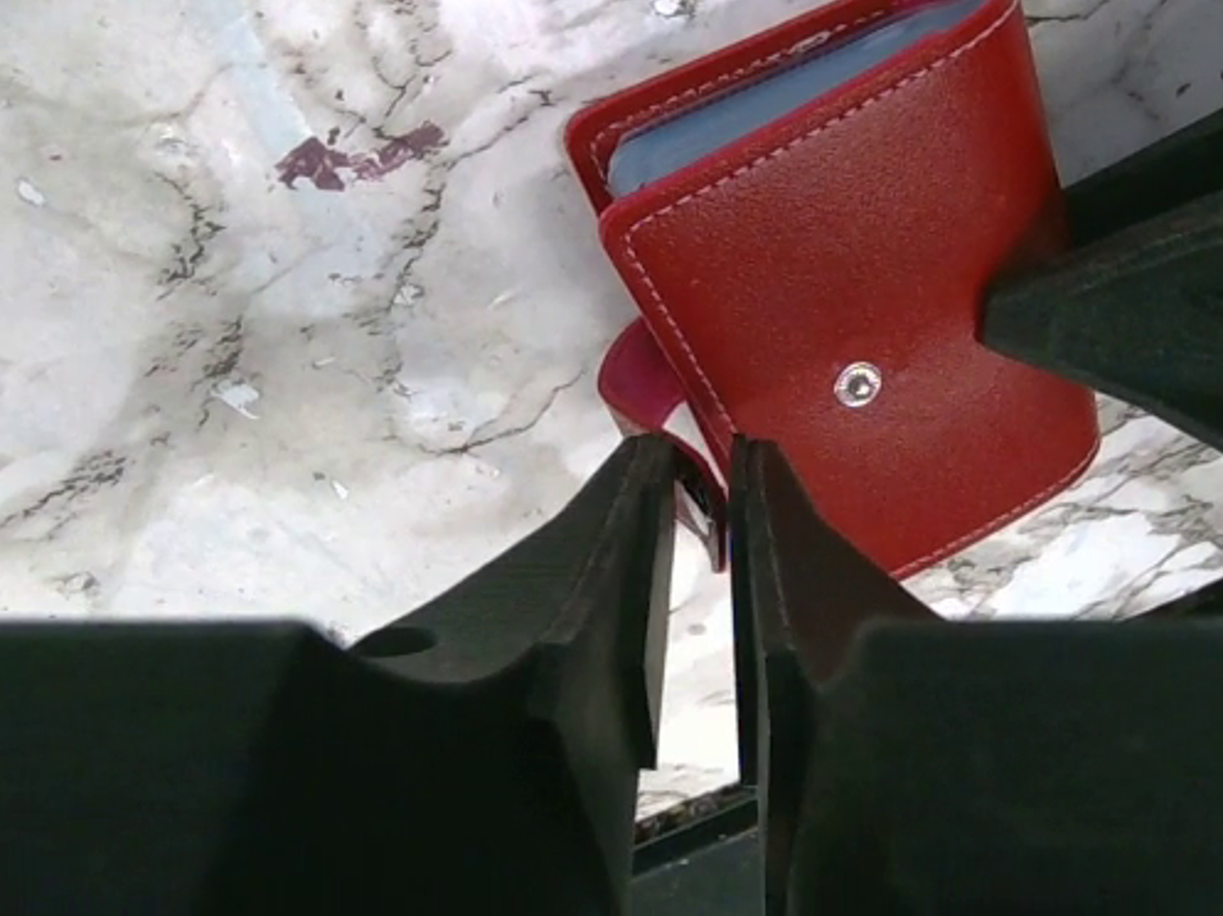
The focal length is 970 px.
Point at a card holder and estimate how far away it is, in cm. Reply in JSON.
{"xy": [805, 269], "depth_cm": 15.0}
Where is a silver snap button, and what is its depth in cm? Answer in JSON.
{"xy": [862, 380], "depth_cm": 16.8}
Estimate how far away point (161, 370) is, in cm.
16.0
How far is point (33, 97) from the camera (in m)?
0.133
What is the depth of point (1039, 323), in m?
0.159
